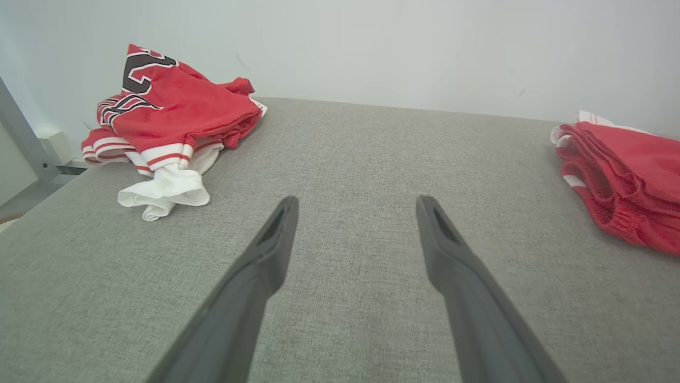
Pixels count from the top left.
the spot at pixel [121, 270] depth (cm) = 20.6
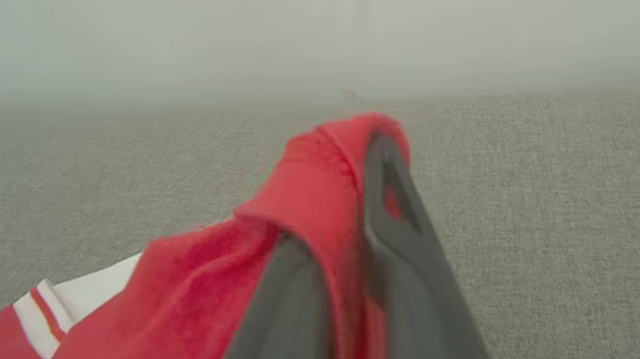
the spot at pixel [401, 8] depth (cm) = 42.7
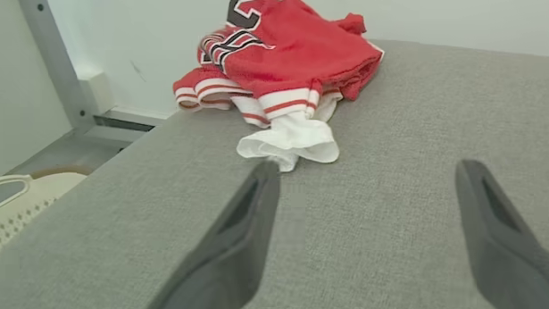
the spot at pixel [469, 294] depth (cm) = 20.5
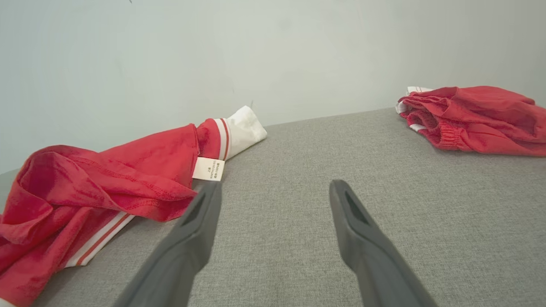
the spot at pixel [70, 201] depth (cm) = 25.0
